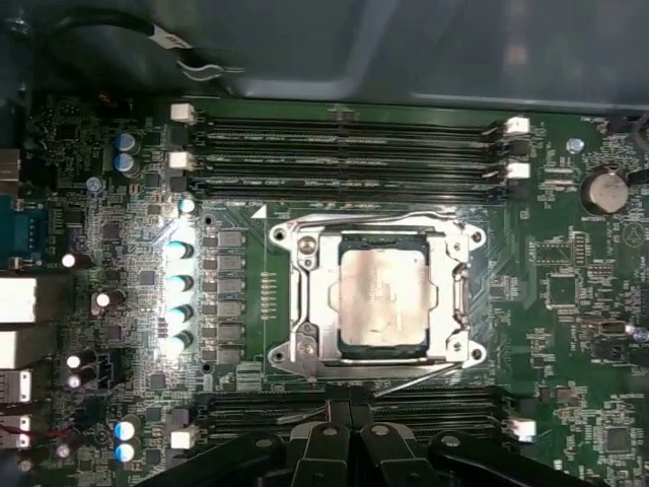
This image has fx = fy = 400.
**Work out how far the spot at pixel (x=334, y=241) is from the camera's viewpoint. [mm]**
184 mm

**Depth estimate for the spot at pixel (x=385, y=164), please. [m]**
0.19 m

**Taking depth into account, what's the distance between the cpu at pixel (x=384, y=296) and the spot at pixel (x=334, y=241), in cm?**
3 cm

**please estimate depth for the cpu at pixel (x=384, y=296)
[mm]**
183 mm

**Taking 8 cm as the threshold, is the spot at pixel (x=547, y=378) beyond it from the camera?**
yes

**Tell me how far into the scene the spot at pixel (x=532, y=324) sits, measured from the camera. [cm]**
20 cm

